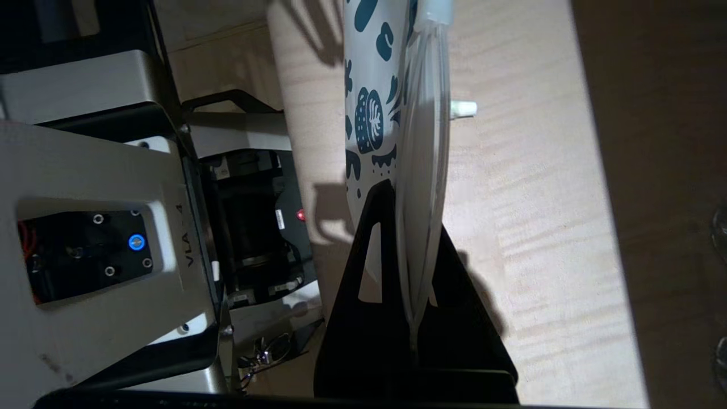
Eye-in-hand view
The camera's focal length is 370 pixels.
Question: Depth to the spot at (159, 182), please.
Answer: Somewhere near 12.8 in.

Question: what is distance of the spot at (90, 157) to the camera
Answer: Around 9.5 in.

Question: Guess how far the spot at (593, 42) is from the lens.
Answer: I'd say 9.7 in.

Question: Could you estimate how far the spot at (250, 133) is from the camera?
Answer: About 30.7 in from the camera.

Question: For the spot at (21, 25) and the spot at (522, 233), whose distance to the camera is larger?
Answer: The spot at (21, 25) is more distant.

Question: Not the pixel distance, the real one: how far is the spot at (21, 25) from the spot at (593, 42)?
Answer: About 19.9 in, straight-line.

